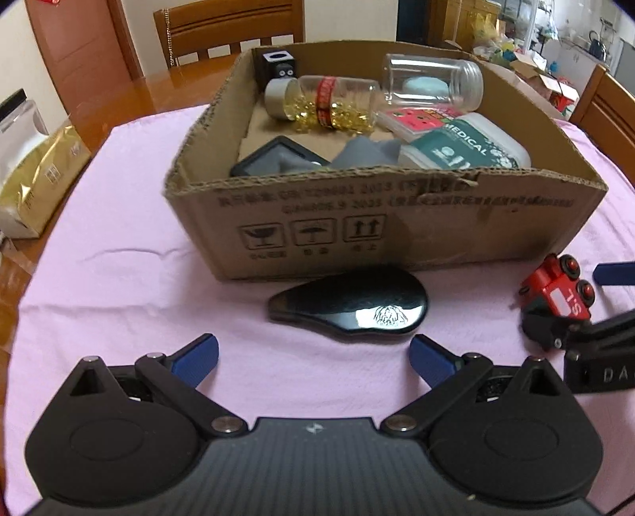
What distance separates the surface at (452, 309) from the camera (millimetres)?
157 mm.
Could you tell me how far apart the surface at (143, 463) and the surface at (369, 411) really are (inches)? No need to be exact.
4 in.
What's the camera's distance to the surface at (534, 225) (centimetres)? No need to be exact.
13 cm.
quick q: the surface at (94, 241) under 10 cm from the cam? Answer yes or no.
No.
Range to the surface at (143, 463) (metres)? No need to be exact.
0.04 m.
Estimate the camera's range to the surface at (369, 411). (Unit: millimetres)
130 mm.
